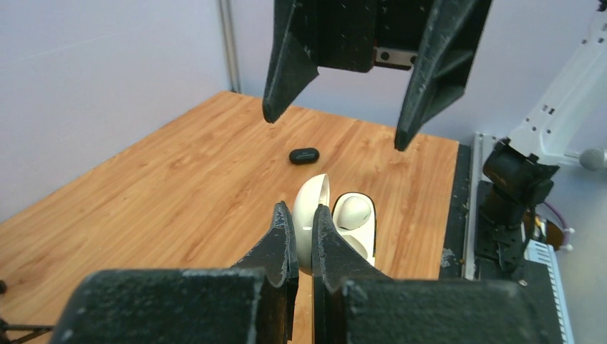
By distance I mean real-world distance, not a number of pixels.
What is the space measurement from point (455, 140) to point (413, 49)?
2.050ft

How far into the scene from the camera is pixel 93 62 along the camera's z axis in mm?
600

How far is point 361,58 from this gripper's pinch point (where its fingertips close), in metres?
0.12

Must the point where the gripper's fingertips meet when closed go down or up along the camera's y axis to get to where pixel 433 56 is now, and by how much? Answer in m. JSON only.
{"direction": "up", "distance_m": 0.072}

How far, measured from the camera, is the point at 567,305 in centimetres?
42.1

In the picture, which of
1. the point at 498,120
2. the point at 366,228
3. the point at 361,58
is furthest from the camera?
the point at 498,120

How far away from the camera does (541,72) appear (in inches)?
25.97

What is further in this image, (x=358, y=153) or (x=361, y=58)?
(x=358, y=153)

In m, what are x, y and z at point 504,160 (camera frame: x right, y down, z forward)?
(0.299, -0.022, 0.470)

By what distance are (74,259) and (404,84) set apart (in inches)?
30.60

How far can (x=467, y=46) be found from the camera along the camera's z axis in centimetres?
17.1

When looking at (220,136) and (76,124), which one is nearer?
(76,124)

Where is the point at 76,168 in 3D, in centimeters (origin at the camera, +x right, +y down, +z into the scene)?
(-47.3, -1.3, 62.4)

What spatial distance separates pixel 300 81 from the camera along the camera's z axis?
19.5 centimetres

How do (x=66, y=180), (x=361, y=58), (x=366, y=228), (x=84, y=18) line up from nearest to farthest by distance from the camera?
(x=366, y=228) < (x=361, y=58) < (x=84, y=18) < (x=66, y=180)

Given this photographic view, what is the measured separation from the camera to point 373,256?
5.62 inches

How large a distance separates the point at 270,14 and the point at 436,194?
63.5 centimetres

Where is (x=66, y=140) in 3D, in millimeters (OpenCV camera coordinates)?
(-469, -67, 591)

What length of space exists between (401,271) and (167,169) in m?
0.50

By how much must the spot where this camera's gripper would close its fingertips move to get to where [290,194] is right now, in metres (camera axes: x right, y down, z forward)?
(-0.033, 0.020, 0.448)

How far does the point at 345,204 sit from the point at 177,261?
1.330ft

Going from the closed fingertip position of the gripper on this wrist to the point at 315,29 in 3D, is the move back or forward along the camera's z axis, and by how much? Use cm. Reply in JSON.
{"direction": "forward", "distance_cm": 5.1}

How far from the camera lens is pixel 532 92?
0.69 metres

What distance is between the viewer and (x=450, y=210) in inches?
22.73

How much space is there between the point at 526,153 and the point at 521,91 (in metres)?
0.34

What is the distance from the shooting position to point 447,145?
739mm

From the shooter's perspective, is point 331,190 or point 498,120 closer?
point 331,190
